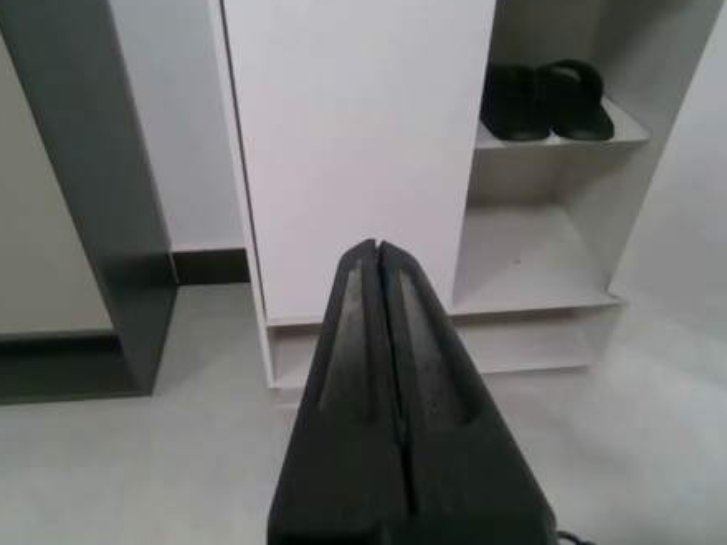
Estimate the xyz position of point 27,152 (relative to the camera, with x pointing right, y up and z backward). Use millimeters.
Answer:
(-321, 114, -499)

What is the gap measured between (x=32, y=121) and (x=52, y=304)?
8.80 inches

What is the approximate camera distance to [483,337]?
80.3 cm

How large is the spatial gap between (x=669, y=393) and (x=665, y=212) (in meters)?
0.29

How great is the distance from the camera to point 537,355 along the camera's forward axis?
0.78 m

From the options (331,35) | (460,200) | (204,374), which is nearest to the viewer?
(331,35)

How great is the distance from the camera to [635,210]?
65.9 centimetres

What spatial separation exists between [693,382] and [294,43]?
27.95 inches

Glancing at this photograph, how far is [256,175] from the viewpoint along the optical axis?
54.2cm

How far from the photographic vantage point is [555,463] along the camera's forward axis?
2.269 ft

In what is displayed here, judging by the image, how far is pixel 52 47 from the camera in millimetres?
510

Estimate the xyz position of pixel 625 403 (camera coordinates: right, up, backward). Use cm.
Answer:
(35.8, -18.1, -76.0)

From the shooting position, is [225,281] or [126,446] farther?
[225,281]

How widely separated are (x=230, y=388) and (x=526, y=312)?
1.480 feet

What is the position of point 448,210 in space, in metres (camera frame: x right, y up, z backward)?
(0.091, 0.067, -0.595)

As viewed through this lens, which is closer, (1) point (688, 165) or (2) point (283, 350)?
(1) point (688, 165)

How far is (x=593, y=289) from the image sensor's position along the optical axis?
721 mm

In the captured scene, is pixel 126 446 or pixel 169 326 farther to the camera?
pixel 169 326

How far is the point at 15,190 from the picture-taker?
520 millimetres

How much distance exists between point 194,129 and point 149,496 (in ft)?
1.61

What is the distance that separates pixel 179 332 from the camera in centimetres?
82.0

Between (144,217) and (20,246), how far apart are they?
21.0 cm

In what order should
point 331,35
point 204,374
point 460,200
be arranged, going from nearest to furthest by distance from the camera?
point 331,35 → point 460,200 → point 204,374
